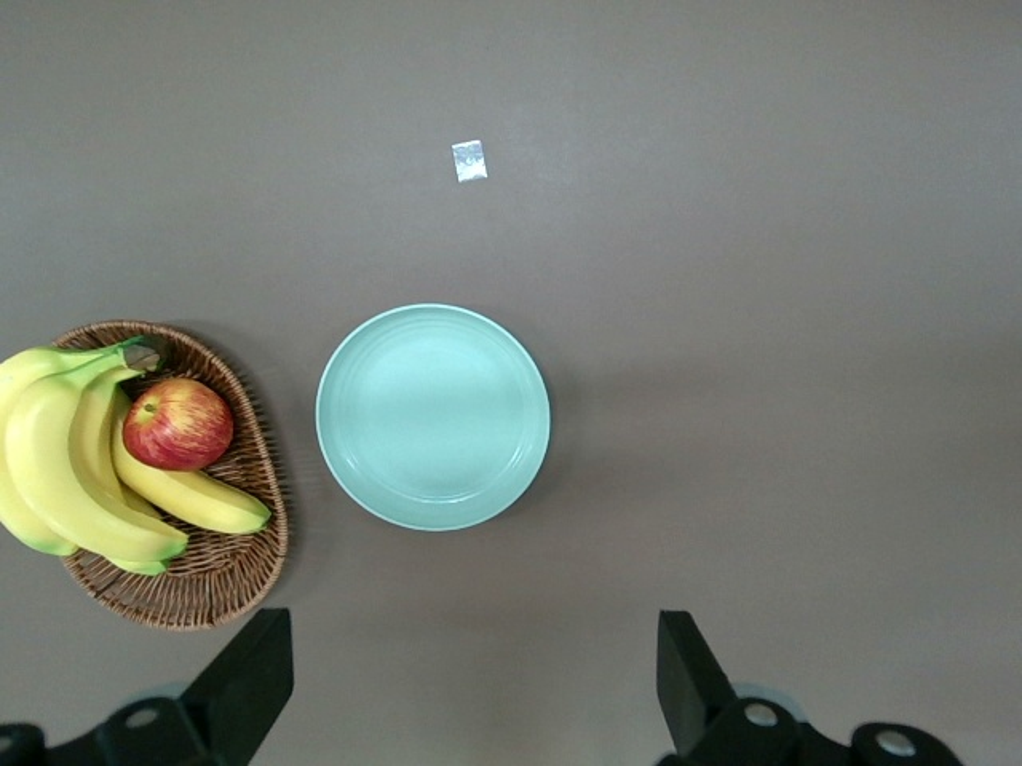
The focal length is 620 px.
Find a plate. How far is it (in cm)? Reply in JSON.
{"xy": [433, 415], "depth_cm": 54.1}
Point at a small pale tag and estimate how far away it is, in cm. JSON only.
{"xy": [471, 160], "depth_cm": 50.3}
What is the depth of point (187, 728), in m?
0.10
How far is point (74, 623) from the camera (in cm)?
58.9
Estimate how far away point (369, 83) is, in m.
0.49
